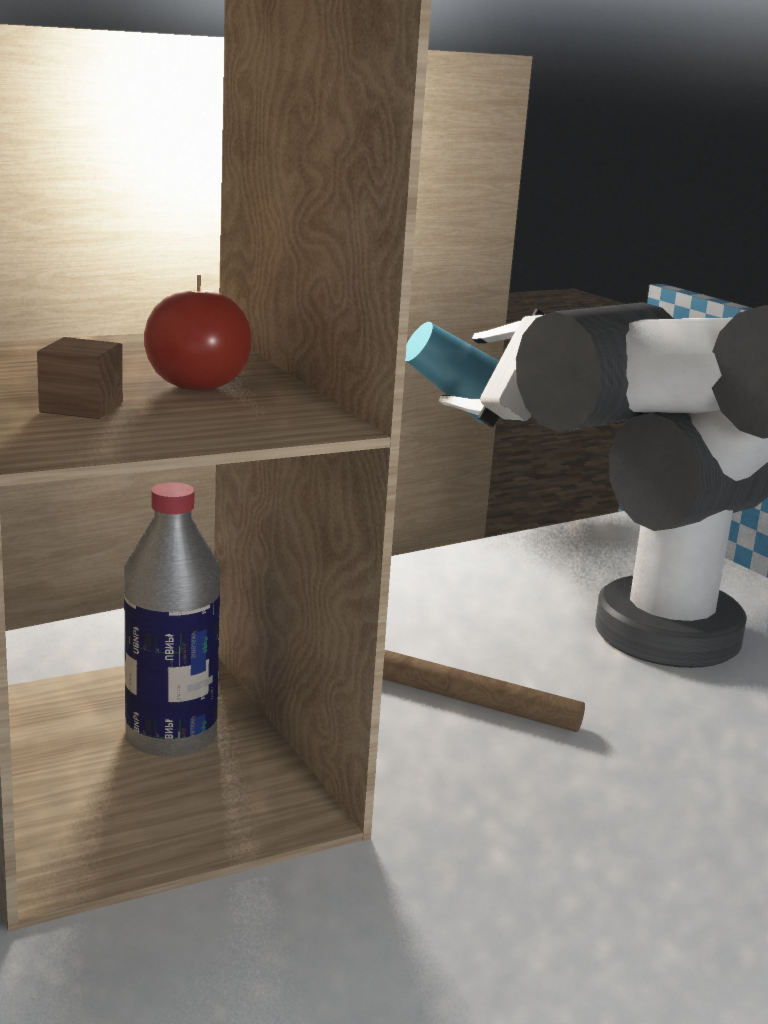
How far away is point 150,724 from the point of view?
933 millimetres

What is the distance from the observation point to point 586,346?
106.8 centimetres

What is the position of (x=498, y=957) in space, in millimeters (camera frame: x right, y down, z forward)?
(69, 268, 768)

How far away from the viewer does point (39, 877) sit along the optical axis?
801mm

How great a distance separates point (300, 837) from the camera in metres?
0.858

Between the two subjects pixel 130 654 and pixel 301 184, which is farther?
pixel 130 654

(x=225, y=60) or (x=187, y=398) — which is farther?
(x=225, y=60)

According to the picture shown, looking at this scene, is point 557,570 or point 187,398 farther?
point 557,570

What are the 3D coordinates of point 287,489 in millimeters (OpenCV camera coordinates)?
(-69, -16, 917)

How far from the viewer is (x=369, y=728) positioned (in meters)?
0.840

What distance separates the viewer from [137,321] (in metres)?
1.402

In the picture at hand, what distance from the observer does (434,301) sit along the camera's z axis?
5.298 ft

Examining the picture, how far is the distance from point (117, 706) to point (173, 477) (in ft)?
1.726

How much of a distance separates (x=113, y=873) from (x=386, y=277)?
1.346 feet

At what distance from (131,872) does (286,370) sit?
1.153 ft

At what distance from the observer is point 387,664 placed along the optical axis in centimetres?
107.1

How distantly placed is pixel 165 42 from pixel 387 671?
70.4 centimetres
